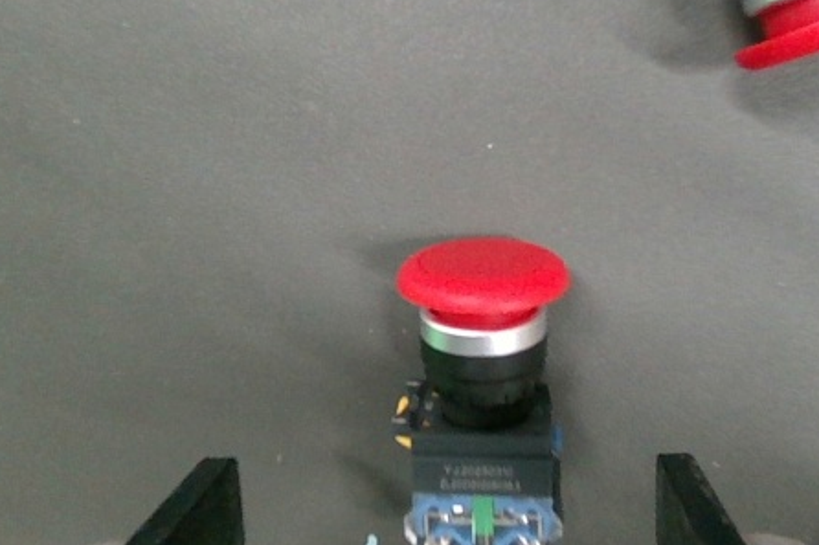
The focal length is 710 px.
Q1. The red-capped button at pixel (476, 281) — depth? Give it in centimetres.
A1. 15.4 centimetres

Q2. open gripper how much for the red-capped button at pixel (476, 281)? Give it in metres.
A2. 0.038 metres

